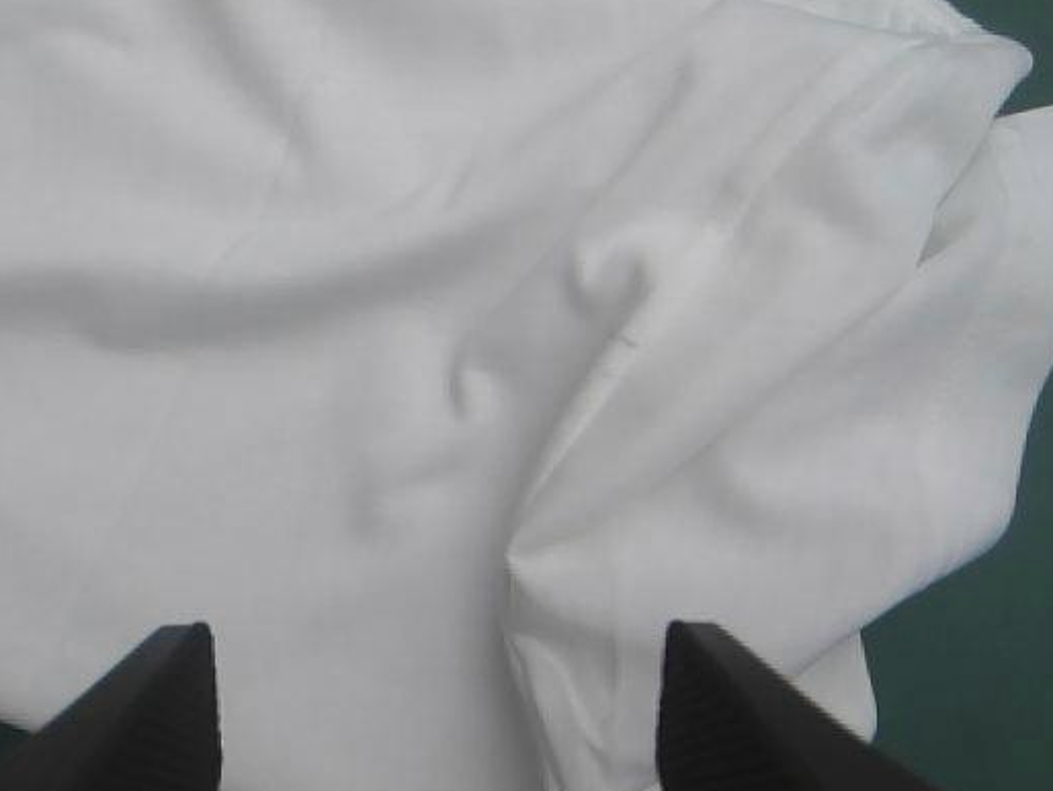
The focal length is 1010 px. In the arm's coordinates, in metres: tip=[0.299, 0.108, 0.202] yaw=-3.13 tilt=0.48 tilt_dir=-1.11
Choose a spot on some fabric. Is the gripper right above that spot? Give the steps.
Fabric: at (433, 343)
Where the gripper would land: (520, 615)
Gap right in the picture ≈ -0.024 m
Gap up in the picture ≈ 0.061 m
Picture right, in the arm's axes = (cos(yaw), sin(yaw)) = (cos(-3.13), sin(-3.13)) = (-1.000, -0.012)
Picture up, in the arm's axes = (-sin(yaw), cos(yaw)) = (0.012, -1.000)
Move = gap right × picture right + gap up × picture up = -0.024 × (-1.000, -0.012) + 0.061 × (0.012, -1.000) = (0.025, -0.061) m
New position = tip + move = (0.299, 0.108) + (0.025, -0.061) = (0.324, 0.047) m
Length of the move = √(0.025² + (-0.061)²) = 0.066 m
Lined up (within 0.02 m)? 0.066 ≥ 0.02, so no
